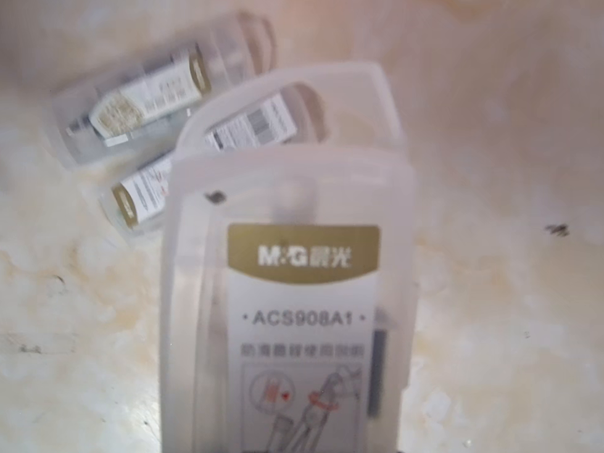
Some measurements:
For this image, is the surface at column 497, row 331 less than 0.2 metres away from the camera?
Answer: no
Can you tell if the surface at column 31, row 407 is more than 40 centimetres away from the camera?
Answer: no
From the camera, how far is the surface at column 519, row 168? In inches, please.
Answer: 9.6 inches
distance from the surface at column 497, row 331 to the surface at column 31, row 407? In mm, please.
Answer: 278 millimetres
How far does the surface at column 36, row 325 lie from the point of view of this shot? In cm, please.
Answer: 24.0 centimetres
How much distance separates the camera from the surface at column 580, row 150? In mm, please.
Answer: 244 millimetres
